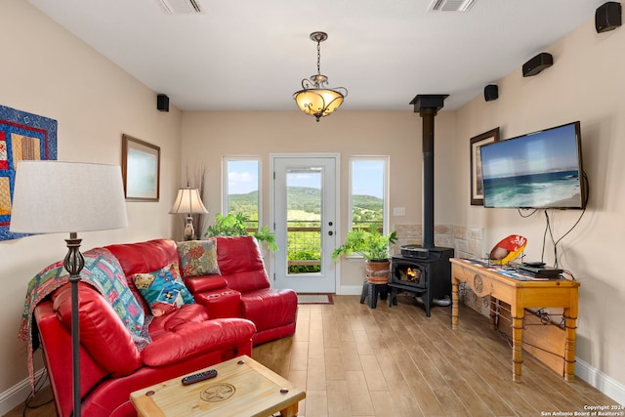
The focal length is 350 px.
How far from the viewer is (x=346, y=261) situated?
5.09 metres

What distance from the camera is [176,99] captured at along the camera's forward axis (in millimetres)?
4492

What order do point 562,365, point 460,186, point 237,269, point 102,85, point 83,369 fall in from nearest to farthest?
point 83,369 < point 562,365 < point 102,85 < point 237,269 < point 460,186

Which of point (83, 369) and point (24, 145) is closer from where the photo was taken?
point (83, 369)

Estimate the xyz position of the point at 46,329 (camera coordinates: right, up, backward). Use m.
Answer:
(-1.25, -0.57, -1.64)

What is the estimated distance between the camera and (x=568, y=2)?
2.35 metres

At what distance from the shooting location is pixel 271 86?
13.0ft

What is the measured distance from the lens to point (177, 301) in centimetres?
295

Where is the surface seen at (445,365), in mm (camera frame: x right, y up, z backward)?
(1082, -1277, -2832)

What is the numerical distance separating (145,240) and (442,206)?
3.95 m

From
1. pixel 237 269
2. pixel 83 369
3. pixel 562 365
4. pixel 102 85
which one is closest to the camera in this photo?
pixel 83 369

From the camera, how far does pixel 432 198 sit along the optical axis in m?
4.49

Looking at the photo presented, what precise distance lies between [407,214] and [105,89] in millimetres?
3947

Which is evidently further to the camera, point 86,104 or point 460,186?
point 460,186

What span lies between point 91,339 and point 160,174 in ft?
9.94

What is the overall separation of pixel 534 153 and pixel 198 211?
3.45m

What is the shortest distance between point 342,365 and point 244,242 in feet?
5.66

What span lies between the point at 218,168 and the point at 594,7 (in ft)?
14.2

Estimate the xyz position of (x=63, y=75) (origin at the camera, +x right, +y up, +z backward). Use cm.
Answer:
(-191, 102, -268)

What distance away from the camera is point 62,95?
2.67 metres

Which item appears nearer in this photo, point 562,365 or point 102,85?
point 562,365

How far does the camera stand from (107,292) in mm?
2127

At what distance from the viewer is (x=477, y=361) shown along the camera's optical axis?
290 cm
